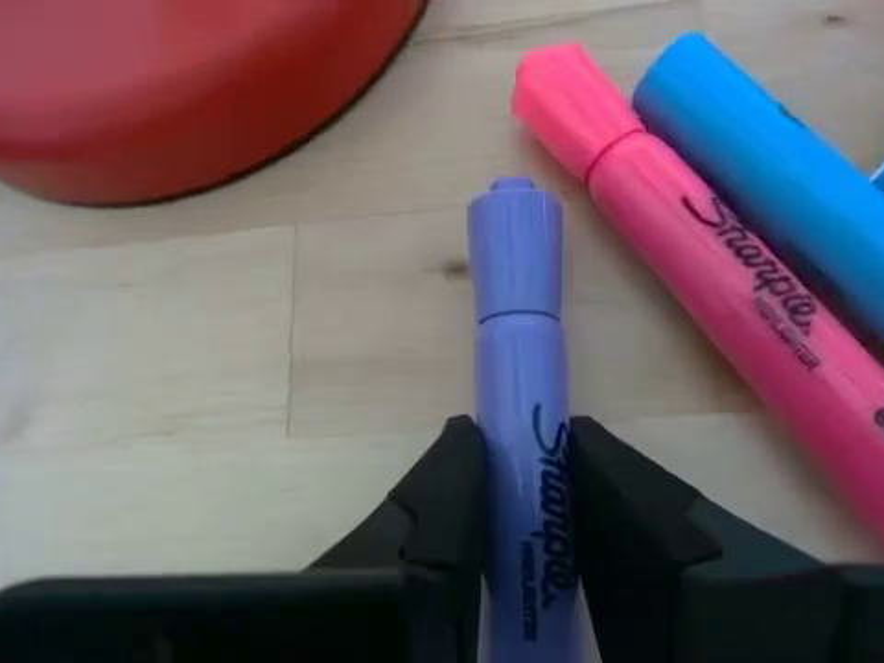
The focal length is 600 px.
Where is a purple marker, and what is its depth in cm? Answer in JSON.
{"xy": [516, 314], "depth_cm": 9.8}
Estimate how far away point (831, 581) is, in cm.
3.7
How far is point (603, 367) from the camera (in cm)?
11.4
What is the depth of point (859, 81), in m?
0.119
